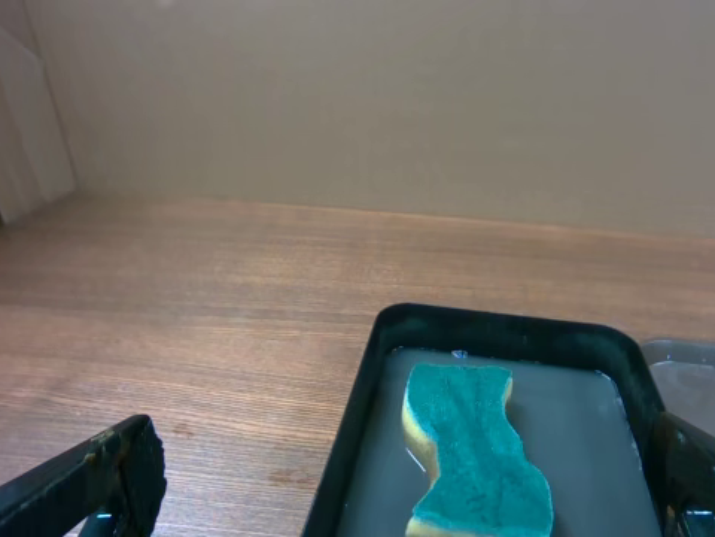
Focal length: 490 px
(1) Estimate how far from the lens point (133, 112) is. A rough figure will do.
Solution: Somewhere near 640 millimeters.
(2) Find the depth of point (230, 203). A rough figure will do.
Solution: Approximately 661 millimeters.
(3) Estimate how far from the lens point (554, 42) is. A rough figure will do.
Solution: The depth is 488 millimeters.
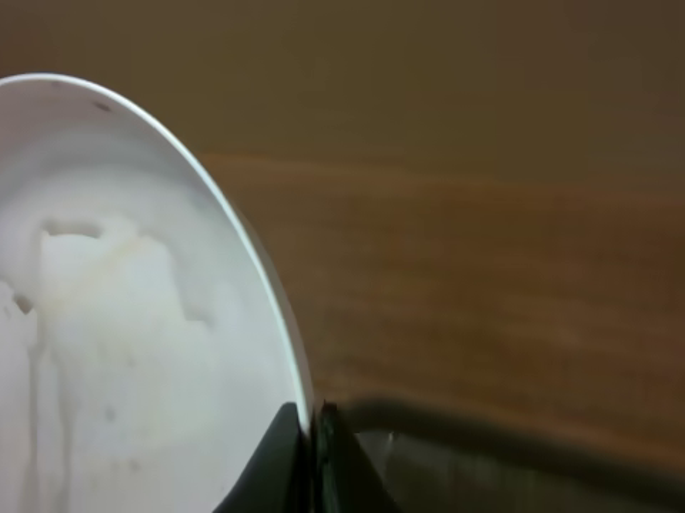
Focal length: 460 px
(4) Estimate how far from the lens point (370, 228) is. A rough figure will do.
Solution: Somewhere near 399 millimeters.
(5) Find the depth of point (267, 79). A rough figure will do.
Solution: Approximately 424 millimeters.
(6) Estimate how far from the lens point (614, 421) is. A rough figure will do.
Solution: The depth is 263 millimeters.
